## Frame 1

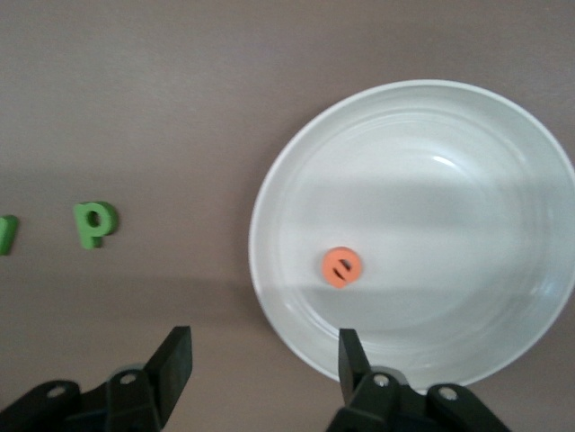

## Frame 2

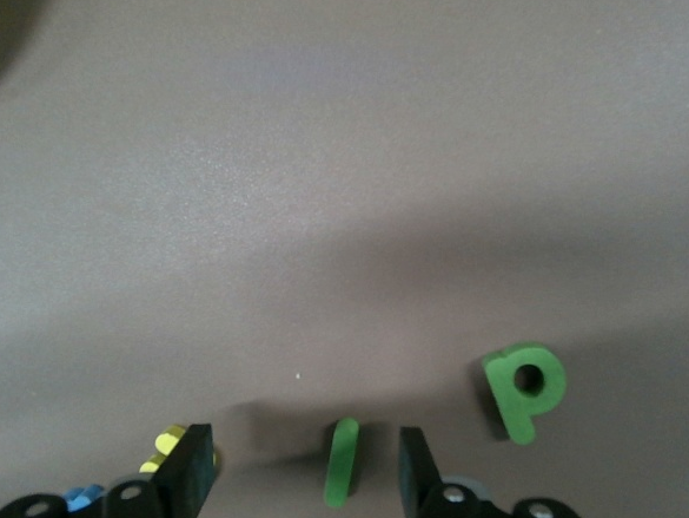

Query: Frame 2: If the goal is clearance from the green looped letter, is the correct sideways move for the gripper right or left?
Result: Left
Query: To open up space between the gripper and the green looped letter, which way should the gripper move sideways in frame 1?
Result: Right
